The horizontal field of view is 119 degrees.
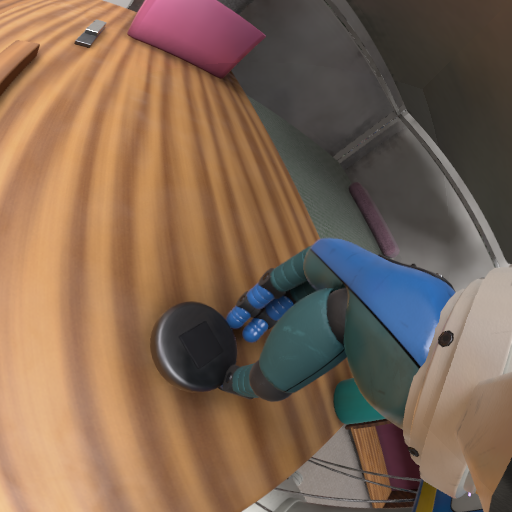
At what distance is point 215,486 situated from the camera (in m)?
0.113

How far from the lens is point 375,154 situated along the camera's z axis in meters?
2.125

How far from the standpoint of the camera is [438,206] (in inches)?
67.13

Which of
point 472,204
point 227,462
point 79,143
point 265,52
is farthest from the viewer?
point 472,204

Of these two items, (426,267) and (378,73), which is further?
(426,267)

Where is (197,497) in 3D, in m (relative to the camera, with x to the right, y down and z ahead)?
(-0.038, 0.156, 0.101)

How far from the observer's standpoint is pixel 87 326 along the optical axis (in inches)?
4.68

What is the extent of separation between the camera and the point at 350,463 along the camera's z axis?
44.77 inches

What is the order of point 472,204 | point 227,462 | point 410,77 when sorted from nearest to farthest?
point 227,462, point 410,77, point 472,204

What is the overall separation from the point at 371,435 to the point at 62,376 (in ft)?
6.442

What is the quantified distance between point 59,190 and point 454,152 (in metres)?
1.696

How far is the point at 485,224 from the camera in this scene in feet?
4.586

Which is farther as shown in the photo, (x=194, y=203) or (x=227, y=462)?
(x=194, y=203)

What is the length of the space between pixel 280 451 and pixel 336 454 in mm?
1494

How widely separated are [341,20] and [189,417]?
1557 mm

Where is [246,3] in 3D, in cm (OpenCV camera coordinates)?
(-3.8, -102.2, 62.3)

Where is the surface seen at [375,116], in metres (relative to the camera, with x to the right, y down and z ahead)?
(1.023, -1.194, 1.708)

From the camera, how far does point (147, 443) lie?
0.106 meters

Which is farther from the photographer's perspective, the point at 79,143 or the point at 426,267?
the point at 426,267

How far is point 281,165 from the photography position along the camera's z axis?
1.473ft

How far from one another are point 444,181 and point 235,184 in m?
2.229

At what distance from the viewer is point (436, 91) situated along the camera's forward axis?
71.3cm

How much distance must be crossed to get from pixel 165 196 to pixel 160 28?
0.440 metres
